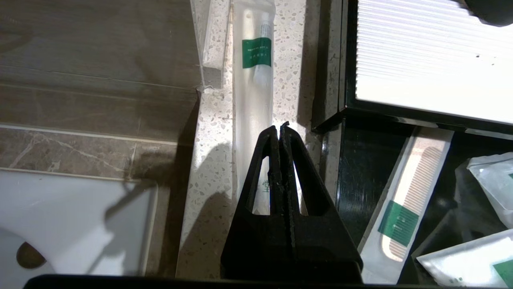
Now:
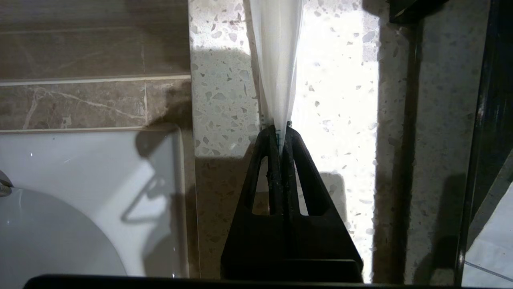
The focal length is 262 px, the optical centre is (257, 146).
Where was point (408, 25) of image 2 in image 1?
[320, 134]
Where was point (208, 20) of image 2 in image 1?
[210, 115]
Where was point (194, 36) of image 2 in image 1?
[200, 122]
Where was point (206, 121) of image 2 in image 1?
[198, 172]
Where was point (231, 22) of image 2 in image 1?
[223, 118]
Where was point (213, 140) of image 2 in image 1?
[201, 185]
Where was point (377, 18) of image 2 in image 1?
[304, 128]
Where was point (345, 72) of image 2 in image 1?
hidden
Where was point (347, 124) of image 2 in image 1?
hidden
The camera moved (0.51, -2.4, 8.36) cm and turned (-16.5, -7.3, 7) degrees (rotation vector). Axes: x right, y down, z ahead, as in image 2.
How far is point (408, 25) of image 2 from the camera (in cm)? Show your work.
Same point in image 1: (320, 134)
Lens distortion: small
With the camera's turn undone = (320, 134) rotated by (16.5, 7.3, -7) degrees = (355, 42)
Parallax in x = 355 - 408 = -53 px
Pixels from centre = 355 - 257 = 98 px
Depth = (focal length * move right - pixels from centre * move ahead) / parallax = (262 * 0.51 - 98 * 8.36) / (-53) = (133.62 - 819.28) / (-53) = -685.66 / (-53) = 12.9 cm
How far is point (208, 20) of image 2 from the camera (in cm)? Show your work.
Same point in image 1: (210, 115)
Lens distortion: small
With the camera's turn undone = (210, 115) rotated by (16.5, 7.3, -7) degrees = (233, 39)
Parallax in x = 233 - 208 = 25 px
Pixels from centre = 233 - 257 = -24 px
Depth = (focal length * move right - pixels from centre * move ahead) / parallax = (262 * 0.51 - (-24) * 8.36) / 25 = (133.62 - (-200.64)) / 25 = 334.26 / 25 = 13.4 cm
